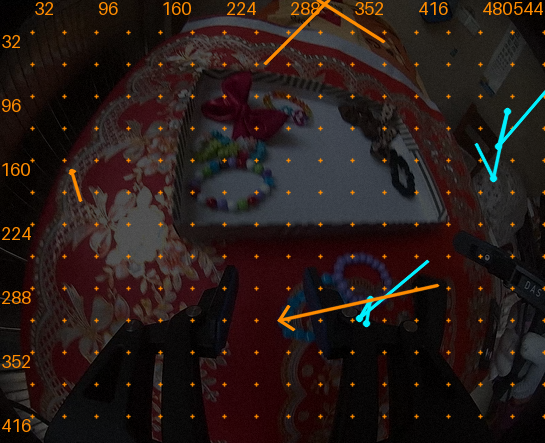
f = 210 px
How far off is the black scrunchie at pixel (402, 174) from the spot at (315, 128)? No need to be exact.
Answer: 6 in
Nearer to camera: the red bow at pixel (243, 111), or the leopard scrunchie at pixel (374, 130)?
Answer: The red bow
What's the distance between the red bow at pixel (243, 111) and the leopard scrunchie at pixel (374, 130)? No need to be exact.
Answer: 8 in
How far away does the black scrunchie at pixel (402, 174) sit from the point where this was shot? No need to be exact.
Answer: 11 in
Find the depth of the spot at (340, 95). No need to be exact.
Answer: 11 in
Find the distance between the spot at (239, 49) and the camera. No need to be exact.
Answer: 11 in
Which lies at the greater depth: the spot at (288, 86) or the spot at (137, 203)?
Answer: The spot at (288, 86)
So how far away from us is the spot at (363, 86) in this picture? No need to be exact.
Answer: 13 in
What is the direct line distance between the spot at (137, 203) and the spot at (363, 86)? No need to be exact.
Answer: 18 in
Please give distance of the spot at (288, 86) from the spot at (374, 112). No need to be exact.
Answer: 6 in
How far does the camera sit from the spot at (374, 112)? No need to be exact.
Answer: 12 in
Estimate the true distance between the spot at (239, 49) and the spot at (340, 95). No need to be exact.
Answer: 8 in
